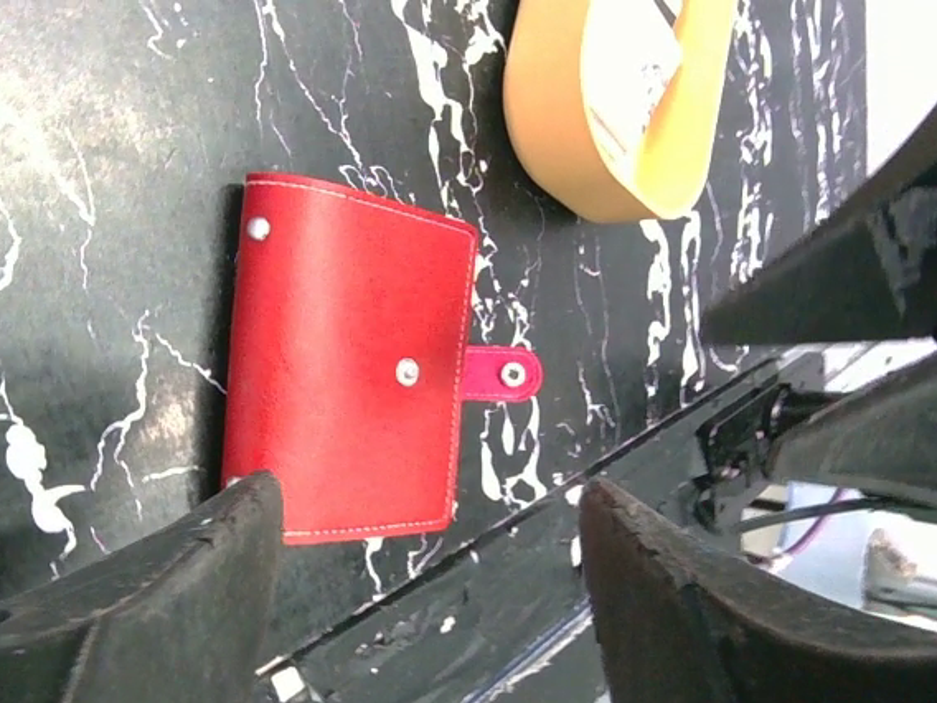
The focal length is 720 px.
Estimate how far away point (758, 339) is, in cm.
22.3
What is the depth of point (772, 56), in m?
0.464
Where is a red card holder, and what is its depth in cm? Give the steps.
Location: (357, 370)
Edge pixels: (371, 537), (399, 203)
Apparent span = √((399 - 371)² + (537 - 203)²) = 335 px
True span ≈ 10.2 cm
Depth = focal length · true span / apparent span = 720 · 10.2 / 335 = 21.9 cm
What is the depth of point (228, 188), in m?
0.205
